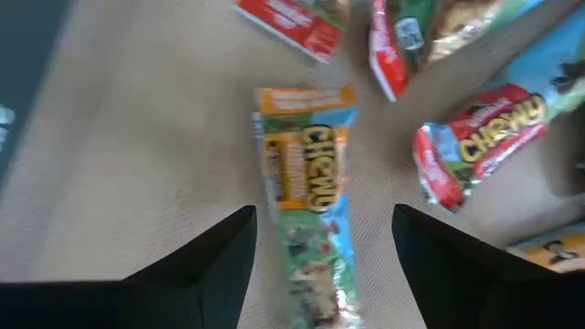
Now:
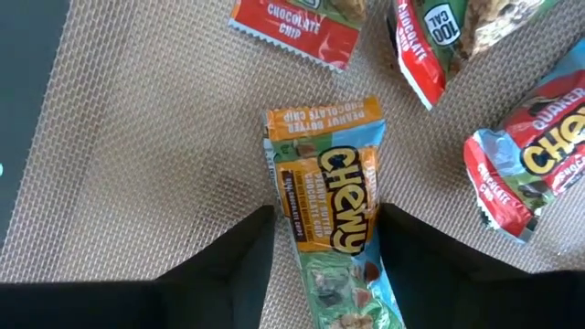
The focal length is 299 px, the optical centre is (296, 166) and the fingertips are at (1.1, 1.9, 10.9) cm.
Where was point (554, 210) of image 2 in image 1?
[476, 193]
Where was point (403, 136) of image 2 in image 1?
[369, 121]
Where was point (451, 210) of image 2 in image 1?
[401, 186]
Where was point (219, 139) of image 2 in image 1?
[214, 104]
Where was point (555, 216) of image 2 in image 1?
[476, 197]
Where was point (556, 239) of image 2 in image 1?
[476, 215]
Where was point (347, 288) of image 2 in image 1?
[314, 240]
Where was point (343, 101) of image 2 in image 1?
[323, 87]
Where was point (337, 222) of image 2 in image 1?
[310, 186]
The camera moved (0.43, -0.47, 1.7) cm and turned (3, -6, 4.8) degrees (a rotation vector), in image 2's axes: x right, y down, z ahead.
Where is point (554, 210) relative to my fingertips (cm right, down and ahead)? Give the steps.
In image 1: (476, 193)
Lens distortion: small
With the camera's turn undone = (476, 193) rotated by (-3, 6, -4.8) degrees = (525, 194)
Parallax in x = 525 − 554 = -29 px
Pixels from centre = 525 − 296 = 229 px
Depth = (focal length × move right − pixels from centre × move ahead) ÷ parallax = (299 × 0.43 − 229 × 1.7) ÷ (-29) = (128.57 − 389.3) ÷ (-29) = -260.73 ÷ (-29) = 9.0 cm
Right of the camera ≈ 7.9 cm
Down from the camera ≈ 1.4 cm
From the fingertips = (right, down, depth) − fingertips = (7.9, 1.4, 9.0) − (1.1, 1.9, 10.9) = (6.8, -0.5, -1.9) cm
Would closing now pinch that exact spot? no
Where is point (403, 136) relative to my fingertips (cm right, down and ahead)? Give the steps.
In image 1: (369, 121)
Lens distortion: small
With the camera's turn undone = (369, 121) rotated by (-3, 6, -4.8) degrees = (399, 128)
Parallax in y = 128 − 136 = -8 px, too small to triangulate
Depth by eye ≈ 9.2 cm
Right of the camera = (x − centre x) × depth ÷ focal length = (403 − 296) × 9.2 ÷ 299 = 3.3 cm
Down from the camera = (y − centre y) × depth ÷ focal length = (136 − 166) × 9.2 ÷ 299 = -0.9 cm
From the fingertips = (right, down, depth) − fingertips = (3.3, -0.9, 9.2) − (1.1, 1.9, 10.9) = (2.2, -2.8, -1.7) cm
Would closing now pinch that exact spot? no
